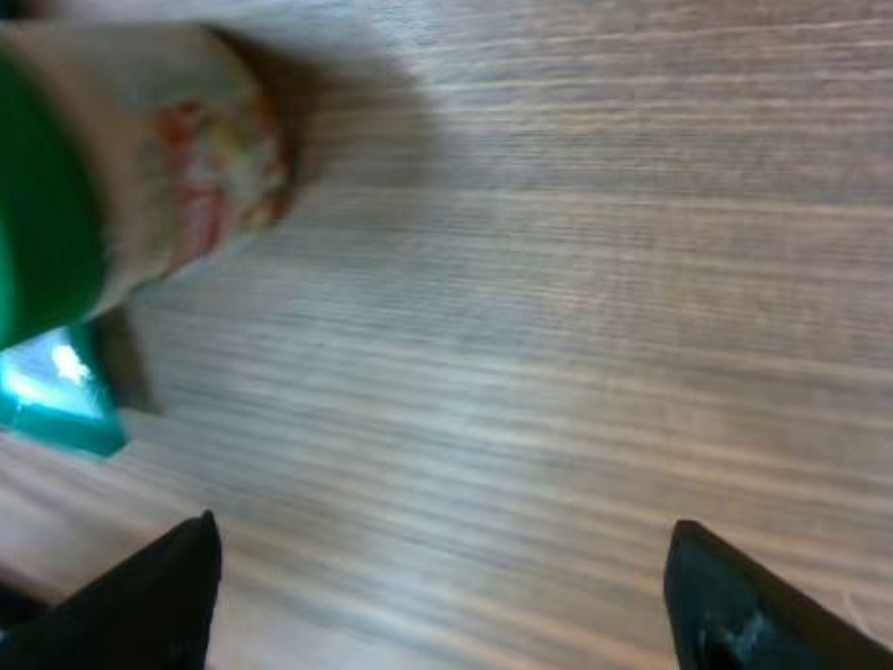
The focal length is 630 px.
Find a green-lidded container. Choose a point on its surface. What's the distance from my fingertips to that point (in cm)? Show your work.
Where the fingertips would meet: pixel (440, 550), depth ≈ 9.5 cm
Green-lidded container: pixel (57, 164), depth ≈ 11.8 cm
Forward = object depth − fingertip depth = 11.8 − 9.5 = 2.3 cm
Right of the fingertips ≈ -7.3 cm
Down from the fingertips ≈ -6.4 cm
Distance = √(forward² + right² + down²) = √(2.3² + (-7.3)² + (-6.4)²) = 10.0 cm
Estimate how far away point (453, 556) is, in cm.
21.6
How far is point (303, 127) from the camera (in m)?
0.17
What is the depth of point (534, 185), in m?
0.15
